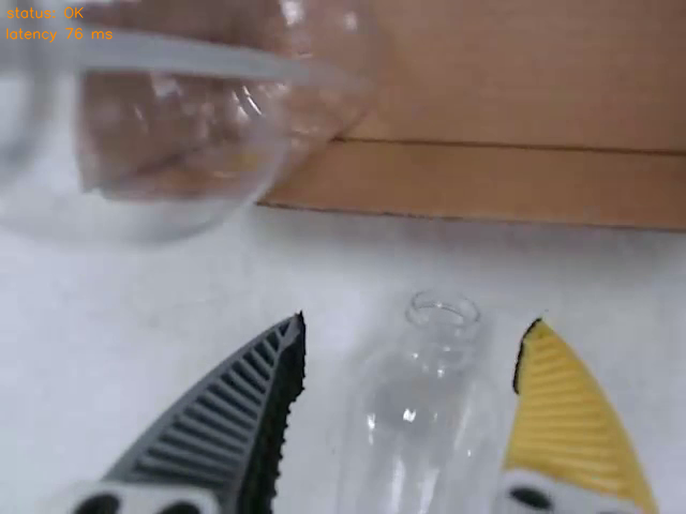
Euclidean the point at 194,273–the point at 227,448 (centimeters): 8.4
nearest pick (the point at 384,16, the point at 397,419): point at 384,16
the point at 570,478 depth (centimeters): 7.8
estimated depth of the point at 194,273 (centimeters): 16.0
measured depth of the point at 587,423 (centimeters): 8.8
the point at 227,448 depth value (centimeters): 8.7
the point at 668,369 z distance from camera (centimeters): 15.1
